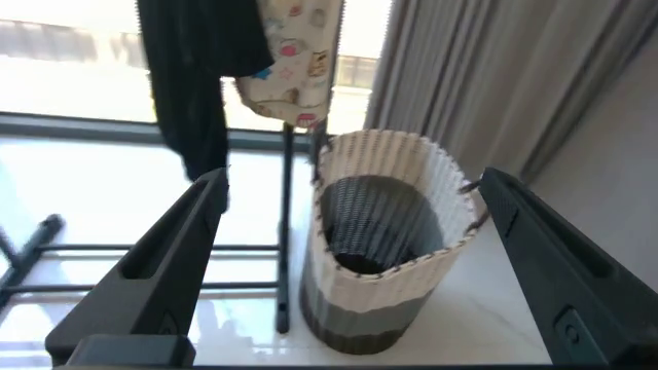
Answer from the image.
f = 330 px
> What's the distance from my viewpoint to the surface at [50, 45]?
115 cm or so.
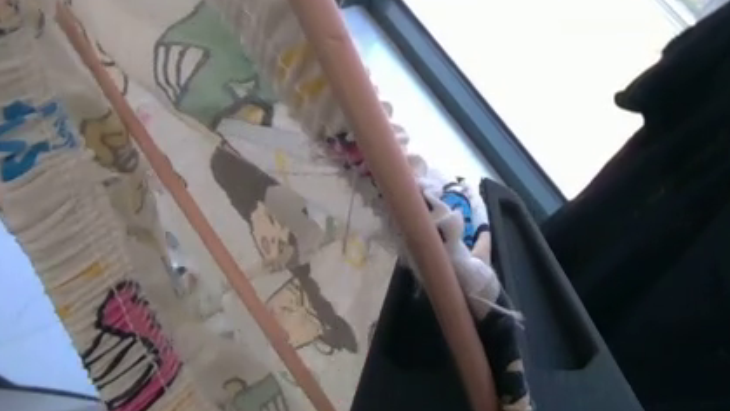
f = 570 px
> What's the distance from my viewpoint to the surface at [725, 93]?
42 cm or so.
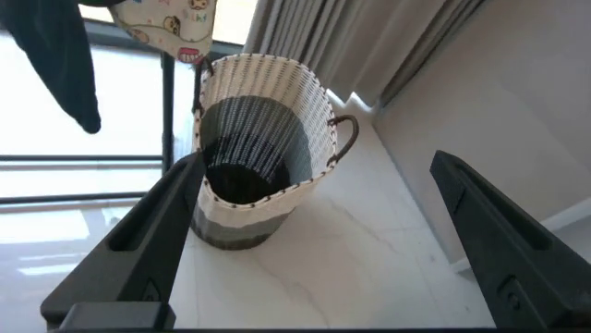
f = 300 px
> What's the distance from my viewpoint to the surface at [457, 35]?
130 cm or so.
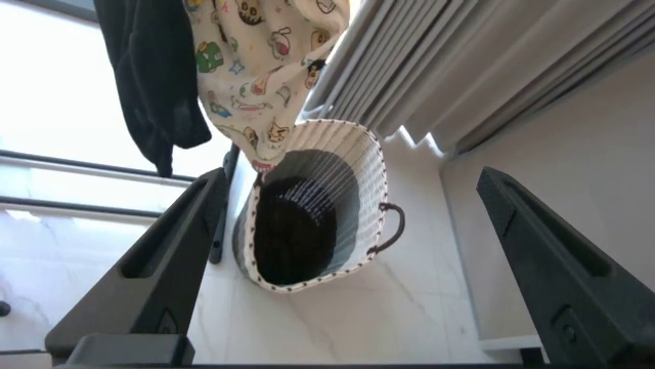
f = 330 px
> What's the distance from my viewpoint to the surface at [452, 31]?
109 cm or so.
